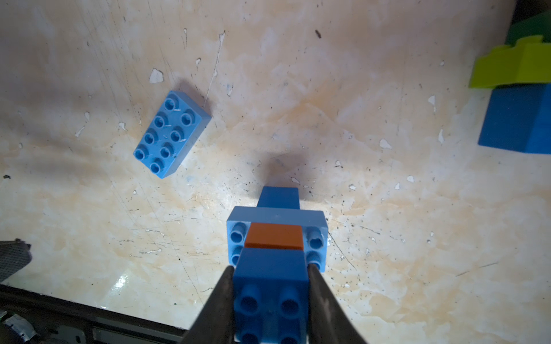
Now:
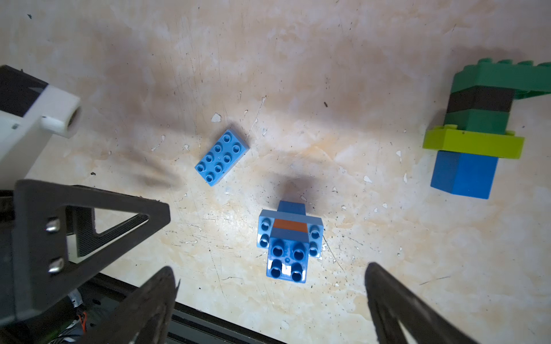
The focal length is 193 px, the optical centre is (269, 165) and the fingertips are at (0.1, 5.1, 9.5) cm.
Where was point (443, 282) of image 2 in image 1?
[488, 270]
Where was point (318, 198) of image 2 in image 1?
[315, 178]
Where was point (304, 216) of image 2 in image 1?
[297, 212]
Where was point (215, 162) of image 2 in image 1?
[162, 143]
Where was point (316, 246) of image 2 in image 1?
[319, 256]
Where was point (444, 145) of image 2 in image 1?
[519, 74]
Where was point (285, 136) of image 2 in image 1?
[261, 93]
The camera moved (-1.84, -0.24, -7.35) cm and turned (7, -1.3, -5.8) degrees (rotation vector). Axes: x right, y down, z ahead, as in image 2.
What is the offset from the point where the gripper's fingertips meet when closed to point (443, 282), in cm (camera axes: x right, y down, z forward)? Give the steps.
In image 1: (488, 270)
Lens distortion: small
Without the rotation = (488, 270) rotated by (-7, 1.3, 5.8) degrees = (504, 332)
Parallax in x = 504 - 443 = 61 px
Pixels from centre = 504 - 269 = 235 px
Depth = (focal length * move right - pixels from centre * move ahead) / parallax = (193 * (-1.84) - 235 * (-7.35)) / 61 = (-355.12 - (-1727.25)) / 61 = 1372.13 / 61 = 22.5 cm
Right of the camera: about 20.4 cm
Down from the camera: about 12.7 cm
Offset = (right, down, depth) - fingertips = (20.4, 12.7, 22.5) - (0.1, 5.1, 9.5) = (20.3, 7.6, 13.0) cm
Between the fingers? no
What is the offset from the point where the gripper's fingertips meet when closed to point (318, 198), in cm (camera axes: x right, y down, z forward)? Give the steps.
In image 1: (315, 178)
Lens distortion: small
Without the rotation = (315, 178) rotated by (-7, 1.3, 5.8) degrees = (318, 207)
Parallax in y = 207 - 198 = 9 px, too small to triangulate
Depth: about 24.0 cm
Right of the camera: about 6.1 cm
Down from the camera: about 3.8 cm
Offset = (right, down, depth) - fingertips = (6.1, 3.8, 24.0) - (0.1, 5.1, 9.5) = (6.0, -1.3, 14.5) cm
Between the fingers? no
